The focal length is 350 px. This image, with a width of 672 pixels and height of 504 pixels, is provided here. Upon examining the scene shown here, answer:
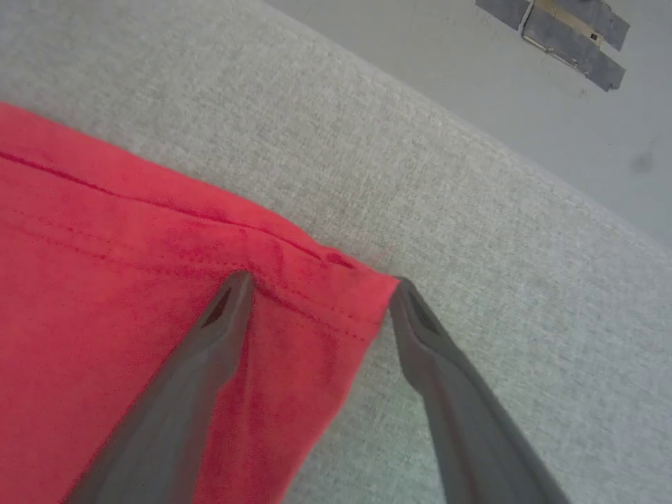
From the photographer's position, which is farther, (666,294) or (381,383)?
(666,294)

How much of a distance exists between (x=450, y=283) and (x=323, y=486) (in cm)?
7.0

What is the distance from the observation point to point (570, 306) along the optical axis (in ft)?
0.40

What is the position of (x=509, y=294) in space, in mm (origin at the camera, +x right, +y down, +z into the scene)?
(56, 14, 116)

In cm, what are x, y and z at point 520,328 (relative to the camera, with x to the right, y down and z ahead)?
(5.9, 2.4, 11.5)

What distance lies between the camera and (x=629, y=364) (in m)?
0.12

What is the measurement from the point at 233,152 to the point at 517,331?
0.10 meters

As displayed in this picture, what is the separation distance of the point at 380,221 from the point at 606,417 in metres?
0.10

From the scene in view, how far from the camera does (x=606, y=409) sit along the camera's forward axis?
119mm

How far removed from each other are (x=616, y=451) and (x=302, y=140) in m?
0.15

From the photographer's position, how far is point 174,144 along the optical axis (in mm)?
92

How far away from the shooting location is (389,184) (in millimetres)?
111

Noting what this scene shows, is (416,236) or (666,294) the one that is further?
(666,294)

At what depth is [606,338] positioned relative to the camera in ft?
0.40

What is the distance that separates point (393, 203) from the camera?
0.11 meters

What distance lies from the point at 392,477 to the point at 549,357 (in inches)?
2.47

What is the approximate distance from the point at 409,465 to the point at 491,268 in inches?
2.59

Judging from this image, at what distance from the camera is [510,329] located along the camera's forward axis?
4.50 inches

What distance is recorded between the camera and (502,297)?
0.12m

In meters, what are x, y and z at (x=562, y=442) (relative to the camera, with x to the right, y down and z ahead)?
(0.074, 0.062, 0.117)
